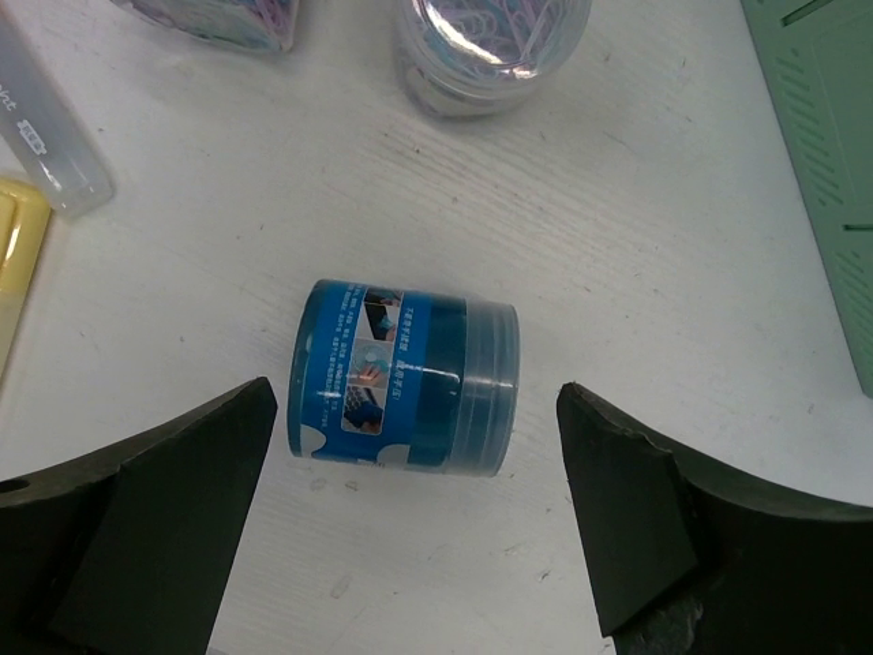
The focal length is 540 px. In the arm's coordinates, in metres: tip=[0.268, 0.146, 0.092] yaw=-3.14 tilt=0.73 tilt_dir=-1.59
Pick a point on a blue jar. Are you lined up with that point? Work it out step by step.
Blue jar: at (407, 395)
Going straight down, the gripper lands at: (415, 383)
Error right in the picture ≈ -0.002 m
Error up in the picture ≈ -0.004 m
Picture right, in the arm's axes = (cos(yaw), sin(yaw)) = (cos(-3.14), sin(-3.14)) = (-1.000, -0.002)
Picture up, in the arm's axes = (-sin(yaw), cos(yaw)) = (0.002, -1.000)
Move = error right * picture right + error up * picture up = -0.002 * (-1.000, -0.002) + (-0.004) * (0.002, -1.000) = (0.002, 0.004) m
New position = tip + move = (0.268, 0.146) + (0.002, 0.004) = (0.270, 0.150) m
Distance to move = sqrt(0.002^2 + 0.004^2) = 0.004 m
Lined up (within 0.02 m)? 0.004 < 0.02, so yes
